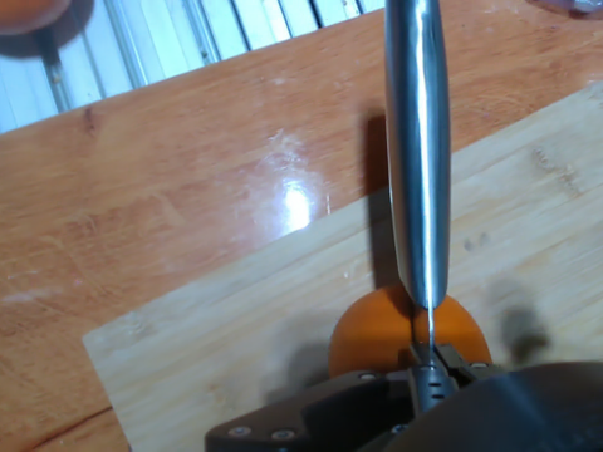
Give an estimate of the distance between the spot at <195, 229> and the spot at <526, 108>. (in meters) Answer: 0.213
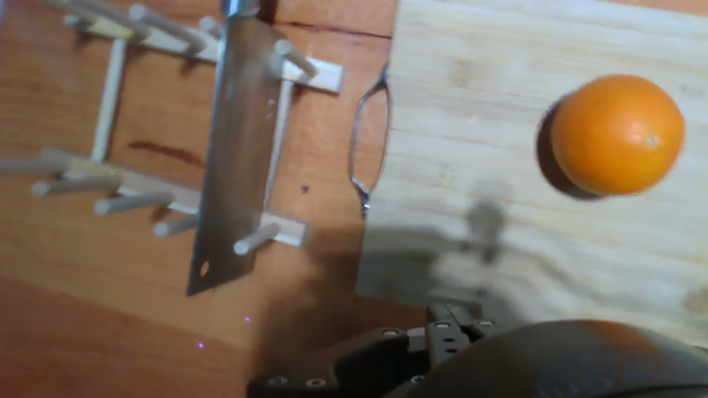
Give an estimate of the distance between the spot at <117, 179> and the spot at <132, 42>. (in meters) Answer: 0.107
